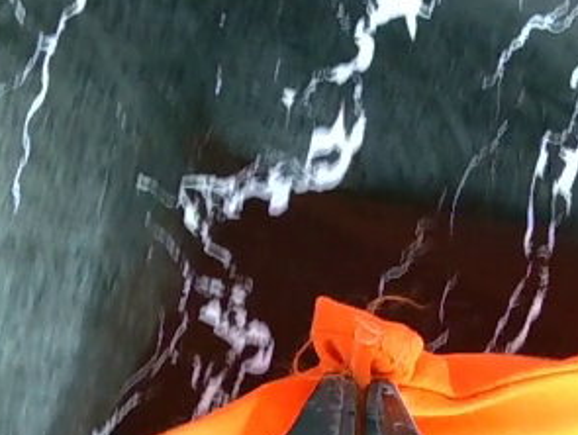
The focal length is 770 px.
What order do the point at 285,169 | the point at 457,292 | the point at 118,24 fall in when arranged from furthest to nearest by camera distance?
1. the point at 457,292
2. the point at 285,169
3. the point at 118,24

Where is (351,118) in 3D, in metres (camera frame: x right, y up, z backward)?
(0.021, 0.032, -0.254)

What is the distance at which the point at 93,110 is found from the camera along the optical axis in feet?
0.773

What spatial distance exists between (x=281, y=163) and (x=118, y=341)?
0.257 ft

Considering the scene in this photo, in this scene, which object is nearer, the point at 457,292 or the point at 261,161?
the point at 261,161

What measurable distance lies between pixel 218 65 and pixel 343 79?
4.0cm

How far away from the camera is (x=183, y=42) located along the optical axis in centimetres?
23.7

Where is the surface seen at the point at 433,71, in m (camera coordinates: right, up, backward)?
(0.049, 0.048, -0.256)

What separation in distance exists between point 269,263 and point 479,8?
0.359 ft

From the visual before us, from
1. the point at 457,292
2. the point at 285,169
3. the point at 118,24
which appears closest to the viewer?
the point at 118,24

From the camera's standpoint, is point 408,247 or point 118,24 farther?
point 408,247

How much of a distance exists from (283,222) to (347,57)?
5.7 centimetres

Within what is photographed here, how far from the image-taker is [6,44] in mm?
227

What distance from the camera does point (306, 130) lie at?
0.251 meters

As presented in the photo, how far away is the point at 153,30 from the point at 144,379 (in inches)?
4.38

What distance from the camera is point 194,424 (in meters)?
0.248

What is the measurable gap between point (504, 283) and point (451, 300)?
2.2 centimetres

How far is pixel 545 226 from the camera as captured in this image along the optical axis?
0.279 metres

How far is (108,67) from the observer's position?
0.234 m

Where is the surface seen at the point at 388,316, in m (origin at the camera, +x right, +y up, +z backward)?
(0.036, -0.036, -0.274)

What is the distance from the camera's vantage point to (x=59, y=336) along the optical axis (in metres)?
0.248

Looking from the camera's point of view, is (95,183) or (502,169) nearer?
(95,183)

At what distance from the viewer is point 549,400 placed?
10.73 inches
